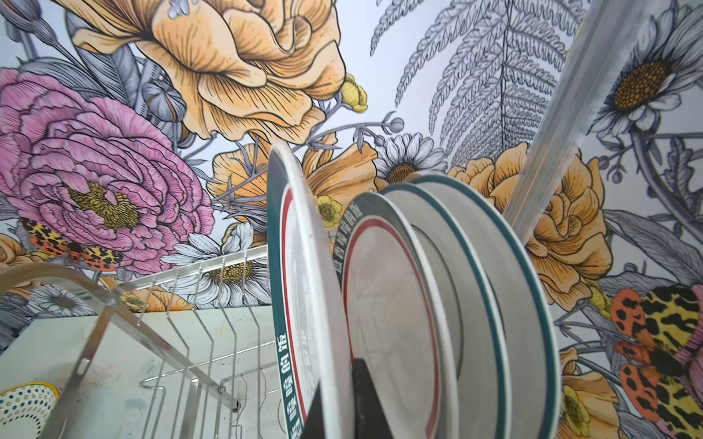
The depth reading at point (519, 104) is 34.2 centimeters.
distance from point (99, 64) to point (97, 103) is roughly 5.0 centimeters
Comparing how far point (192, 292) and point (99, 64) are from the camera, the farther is point (192, 292).
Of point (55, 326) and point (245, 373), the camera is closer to point (245, 373).
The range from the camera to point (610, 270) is 31.0 centimeters.
